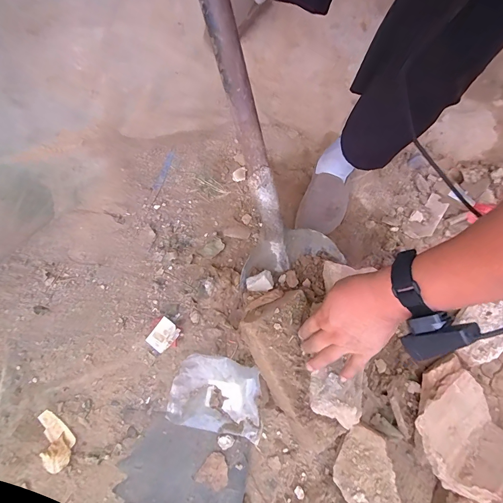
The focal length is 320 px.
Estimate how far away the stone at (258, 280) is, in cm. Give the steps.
Edges: (245, 282), (273, 282)
Real span ≈ 4.9 cm
Span in pixels = 273 − 245 = 28 px
Depth = focal length × real span / span in pixels = 320 × 4.9 / 28 = 56.0 cm
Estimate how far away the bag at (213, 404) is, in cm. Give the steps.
Edges: (167, 402), (261, 426)
Real span ≈ 17.0 cm
Span in pixels = √((261 − 167)² + (426 − 402)²) = 97 px
Depth = focal length × real span / span in pixels = 320 × 17.0 / 97 = 56.1 cm
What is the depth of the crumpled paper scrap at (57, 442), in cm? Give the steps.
Edges: (49, 410), (52, 474)
Real span ≈ 10.8 cm
Span in pixels = √((52 − 49)² + (474 − 410)²) = 64 px
Depth = focal length × real span / span in pixels = 320 × 10.8 / 64 = 54.0 cm
